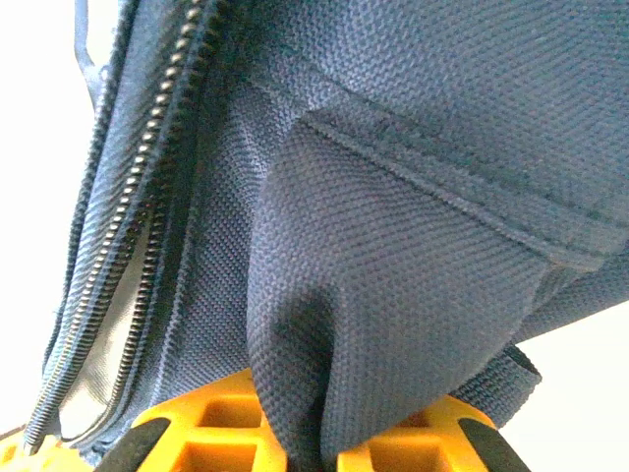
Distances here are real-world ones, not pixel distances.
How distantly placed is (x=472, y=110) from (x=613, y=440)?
0.104 metres

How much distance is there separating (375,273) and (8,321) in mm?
642

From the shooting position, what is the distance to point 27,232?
0.509 meters

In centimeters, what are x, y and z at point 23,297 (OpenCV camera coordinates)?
(-40.4, 8.6, 52.2)

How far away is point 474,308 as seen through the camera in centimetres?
5.8

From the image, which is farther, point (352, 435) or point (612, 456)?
point (612, 456)

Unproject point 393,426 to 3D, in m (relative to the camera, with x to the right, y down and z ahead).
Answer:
(0.012, 0.031, 0.061)

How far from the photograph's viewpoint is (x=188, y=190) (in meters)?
0.081

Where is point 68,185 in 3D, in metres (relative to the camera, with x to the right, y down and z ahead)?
(-0.341, -0.068, 0.523)

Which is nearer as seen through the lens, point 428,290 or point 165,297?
point 428,290

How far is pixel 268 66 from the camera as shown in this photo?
6.5 cm

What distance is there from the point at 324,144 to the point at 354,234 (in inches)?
0.65

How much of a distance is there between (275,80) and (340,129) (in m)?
0.015

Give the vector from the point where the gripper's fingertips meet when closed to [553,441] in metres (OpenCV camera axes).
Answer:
(0.070, 0.026, 0.021)

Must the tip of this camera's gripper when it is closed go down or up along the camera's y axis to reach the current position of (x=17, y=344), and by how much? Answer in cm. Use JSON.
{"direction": "down", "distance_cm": 11.7}

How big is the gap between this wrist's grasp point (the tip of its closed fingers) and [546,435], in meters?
0.077

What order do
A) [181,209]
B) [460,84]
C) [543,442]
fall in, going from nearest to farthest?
1. [460,84]
2. [181,209]
3. [543,442]

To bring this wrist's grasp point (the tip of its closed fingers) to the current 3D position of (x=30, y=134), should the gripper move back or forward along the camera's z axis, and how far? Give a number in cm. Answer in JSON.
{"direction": "forward", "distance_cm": 39.6}

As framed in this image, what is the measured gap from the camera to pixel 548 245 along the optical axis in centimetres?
5.8

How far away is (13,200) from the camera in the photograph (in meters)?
0.494

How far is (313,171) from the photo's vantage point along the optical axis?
0.061m

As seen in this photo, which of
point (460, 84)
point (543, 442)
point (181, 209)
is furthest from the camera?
point (543, 442)

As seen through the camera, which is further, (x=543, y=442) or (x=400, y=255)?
(x=543, y=442)

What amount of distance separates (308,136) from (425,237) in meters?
0.025

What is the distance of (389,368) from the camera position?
0.057 meters

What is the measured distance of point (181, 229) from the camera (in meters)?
0.086

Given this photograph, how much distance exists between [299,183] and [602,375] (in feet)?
0.328
